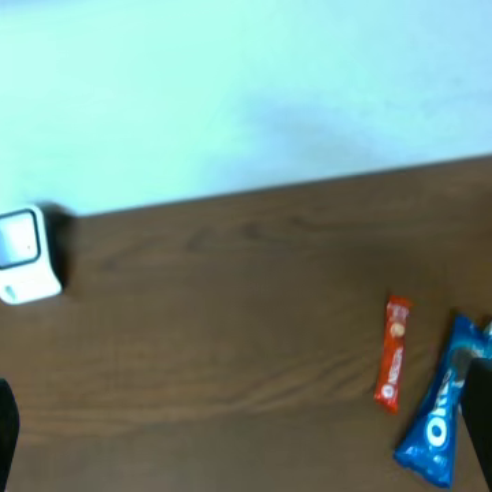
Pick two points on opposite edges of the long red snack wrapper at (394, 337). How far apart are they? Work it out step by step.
Actual span ~ 14.5 cm
Edges: (385, 405), (400, 297)
Apparent span = sqrt((400 - 385)**2 + (405 - 297)**2) = 109 px
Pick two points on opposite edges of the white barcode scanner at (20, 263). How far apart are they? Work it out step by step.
Actual span ~ 13.4 cm
Edges: (8, 212), (30, 301)
Apparent span = sqrt((30 - 8)**2 + (301 - 212)**2) = 92 px
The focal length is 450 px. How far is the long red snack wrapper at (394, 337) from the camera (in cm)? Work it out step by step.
Distance from the camera = focal length * actual span / apparent span = 450 * 14.5 / 109 = 59.9 cm
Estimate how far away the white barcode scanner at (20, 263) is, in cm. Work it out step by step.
Distance from the camera = focal length * actual span / apparent span = 450 * 13.4 / 92 = 65.5 cm
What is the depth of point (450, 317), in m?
0.59
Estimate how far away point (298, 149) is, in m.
0.67
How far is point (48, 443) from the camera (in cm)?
55.4
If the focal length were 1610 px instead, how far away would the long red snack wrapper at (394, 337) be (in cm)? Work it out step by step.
Distance from the camera = focal length * actual span / apparent span = 1610 * 14.5 / 109 = 214.2 cm
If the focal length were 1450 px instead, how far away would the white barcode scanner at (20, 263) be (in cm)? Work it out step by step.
Distance from the camera = focal length * actual span / apparent span = 1450 * 13.4 / 92 = 211.2 cm
